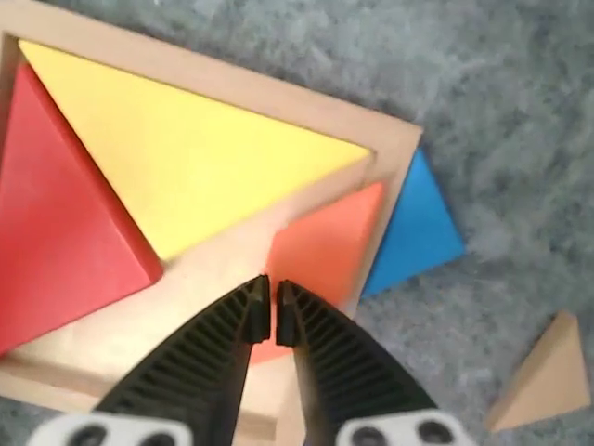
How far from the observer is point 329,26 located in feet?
0.38

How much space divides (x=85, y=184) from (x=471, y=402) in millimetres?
144

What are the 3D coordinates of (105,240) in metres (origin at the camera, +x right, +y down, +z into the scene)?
(-0.054, 0.006, 0.123)

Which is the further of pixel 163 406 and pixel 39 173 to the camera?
pixel 39 173

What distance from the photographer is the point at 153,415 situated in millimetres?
76

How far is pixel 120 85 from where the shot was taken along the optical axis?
0.11m

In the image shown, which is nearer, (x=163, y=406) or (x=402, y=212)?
(x=163, y=406)

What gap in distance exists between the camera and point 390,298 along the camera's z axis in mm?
138

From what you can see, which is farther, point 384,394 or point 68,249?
point 68,249

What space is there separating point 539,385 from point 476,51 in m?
0.11

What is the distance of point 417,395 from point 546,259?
3.04 inches

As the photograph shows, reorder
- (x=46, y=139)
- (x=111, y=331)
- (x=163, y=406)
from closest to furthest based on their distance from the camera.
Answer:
(x=163, y=406)
(x=46, y=139)
(x=111, y=331)

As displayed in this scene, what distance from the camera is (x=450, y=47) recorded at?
0.12m

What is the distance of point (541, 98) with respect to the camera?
119mm

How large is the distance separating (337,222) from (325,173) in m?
0.01

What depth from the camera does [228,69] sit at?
11.0 centimetres

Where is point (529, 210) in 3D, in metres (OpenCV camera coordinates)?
(0.071, -0.002, 0.128)

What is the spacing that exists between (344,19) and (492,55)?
0.04 metres

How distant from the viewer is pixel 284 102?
0.369ft

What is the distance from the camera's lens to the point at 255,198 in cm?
12.0

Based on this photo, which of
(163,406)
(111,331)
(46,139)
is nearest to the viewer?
(163,406)

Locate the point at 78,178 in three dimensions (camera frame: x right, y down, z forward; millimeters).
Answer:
(-60, -11, 119)

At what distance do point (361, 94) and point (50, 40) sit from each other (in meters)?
0.08
